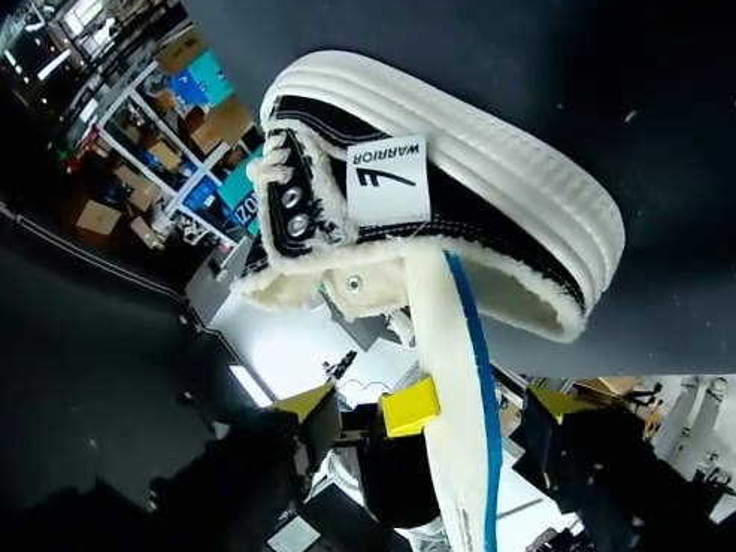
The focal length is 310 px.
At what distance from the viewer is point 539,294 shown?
3.88 inches

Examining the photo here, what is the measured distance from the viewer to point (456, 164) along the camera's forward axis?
4.27 inches

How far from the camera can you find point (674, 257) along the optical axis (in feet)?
0.26

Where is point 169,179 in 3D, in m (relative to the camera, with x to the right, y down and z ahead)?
(-2.008, -0.903, 2.547)

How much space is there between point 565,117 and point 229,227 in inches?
155.43

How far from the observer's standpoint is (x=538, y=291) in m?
0.10

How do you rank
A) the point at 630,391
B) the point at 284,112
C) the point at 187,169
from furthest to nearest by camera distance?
the point at 187,169 → the point at 630,391 → the point at 284,112

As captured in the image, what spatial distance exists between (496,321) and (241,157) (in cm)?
322.5

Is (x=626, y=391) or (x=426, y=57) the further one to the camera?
(x=626, y=391)

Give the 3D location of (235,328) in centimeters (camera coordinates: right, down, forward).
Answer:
(-177.0, 68.7, 384.3)

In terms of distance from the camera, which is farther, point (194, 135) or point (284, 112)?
point (194, 135)

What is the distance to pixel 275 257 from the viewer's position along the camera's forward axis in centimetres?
13.1

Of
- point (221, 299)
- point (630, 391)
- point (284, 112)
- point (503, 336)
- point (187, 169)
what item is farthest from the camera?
point (221, 299)

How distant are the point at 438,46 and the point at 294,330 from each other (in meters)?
3.70

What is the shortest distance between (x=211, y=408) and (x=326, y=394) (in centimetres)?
417.6

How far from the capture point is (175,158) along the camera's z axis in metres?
2.29

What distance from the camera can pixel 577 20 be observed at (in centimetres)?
4.8

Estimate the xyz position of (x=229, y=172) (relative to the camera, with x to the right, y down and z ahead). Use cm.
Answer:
(-149.7, -105.2, 294.8)

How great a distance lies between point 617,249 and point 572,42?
0.08 metres

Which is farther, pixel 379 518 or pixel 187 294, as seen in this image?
pixel 187 294

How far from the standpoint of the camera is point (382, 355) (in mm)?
3166

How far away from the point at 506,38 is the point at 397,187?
6.8cm

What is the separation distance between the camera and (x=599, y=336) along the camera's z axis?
0.18 m
